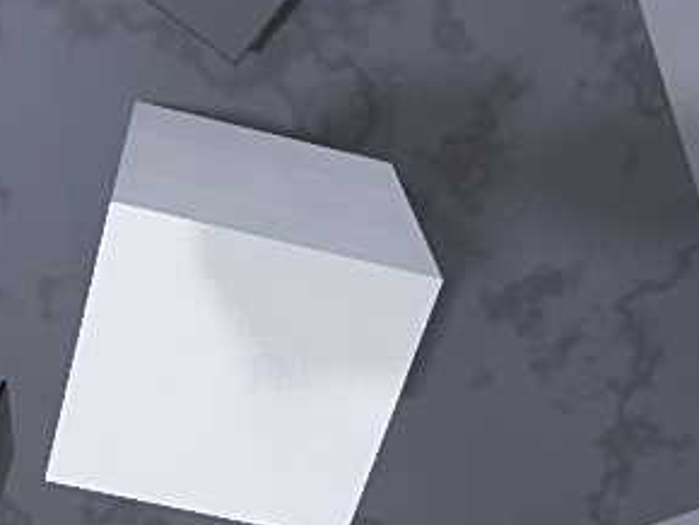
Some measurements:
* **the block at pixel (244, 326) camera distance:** 173mm
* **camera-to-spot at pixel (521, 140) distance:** 224mm
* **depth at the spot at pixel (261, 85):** 212mm
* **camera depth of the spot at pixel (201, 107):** 212mm
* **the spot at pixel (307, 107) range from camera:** 215mm
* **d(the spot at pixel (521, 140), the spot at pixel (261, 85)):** 56mm
